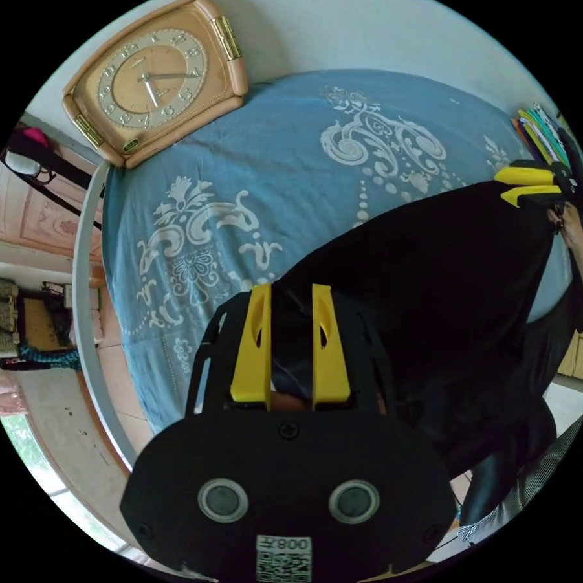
What's the depth to point (x=161, y=262)?
Answer: Around 0.259 m.
What depth does the camera see point (x=243, y=182) at?
Answer: Around 0.248 m.
Quick one: depth of point (x=274, y=164)?
Answer: Around 0.243 m.
Not the pixel distance, the real one: how far is point (x=355, y=173) from point (x=142, y=388)?
Answer: Around 0.530 m.
Along the viewing direction, how far away is point (x=150, y=389)?
Answer: Around 0.247 m.
Tell me how far into the scene point (x=355, y=173) sits, measured from the camera.
Answer: Around 0.226 m.
